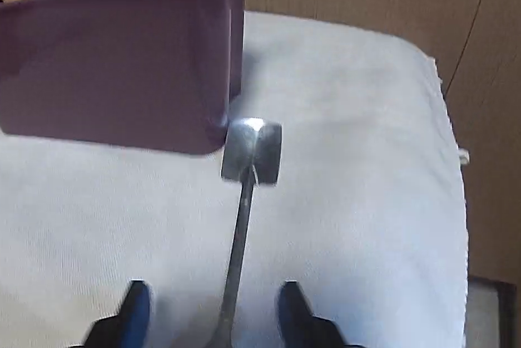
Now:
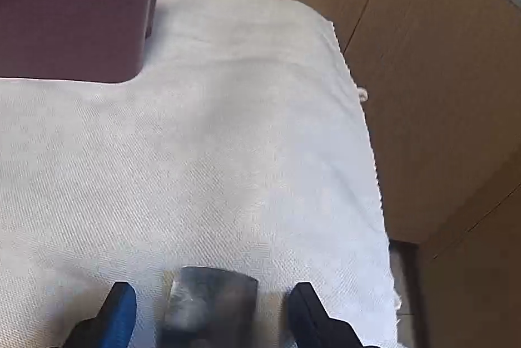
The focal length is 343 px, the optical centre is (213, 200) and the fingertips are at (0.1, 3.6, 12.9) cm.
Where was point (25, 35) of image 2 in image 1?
[101, 105]
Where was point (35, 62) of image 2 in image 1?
[115, 130]
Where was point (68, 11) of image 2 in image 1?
[140, 84]
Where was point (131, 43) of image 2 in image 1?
[209, 114]
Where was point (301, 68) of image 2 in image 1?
[397, 133]
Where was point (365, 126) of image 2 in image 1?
[463, 199]
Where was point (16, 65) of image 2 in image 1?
[97, 132]
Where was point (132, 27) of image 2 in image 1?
[207, 98]
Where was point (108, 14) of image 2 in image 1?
[182, 87]
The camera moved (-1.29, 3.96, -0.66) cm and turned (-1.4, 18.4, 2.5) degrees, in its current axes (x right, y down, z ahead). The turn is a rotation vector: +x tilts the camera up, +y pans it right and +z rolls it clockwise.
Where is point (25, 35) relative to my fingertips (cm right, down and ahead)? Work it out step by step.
Same point in image 1: (101, 105)
Lens distortion: too large to triangulate
Depth ≈ 15.7 cm
Right of the camera ≈ -10.7 cm
Down from the camera ≈ -9.4 cm
From the fingertips = (right, down, depth) - fingertips = (-10.7, -9.4, 15.7) - (0.1, 3.6, 12.9) = (-10.8, -13.0, 2.8) cm
Between the fingers? no
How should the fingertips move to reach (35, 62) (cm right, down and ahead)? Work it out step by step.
Same point in image 1: (115, 130)
Lens distortion: too large to triangulate
Depth ≈ 17.3 cm
Right of the camera ≈ -10.7 cm
Down from the camera ≈ -8.3 cm
From the fingertips = (right, down, depth) - fingertips = (-10.7, -8.3, 17.3) - (0.1, 3.6, 12.9) = (-10.8, -11.9, 4.4) cm
Between the fingers? no
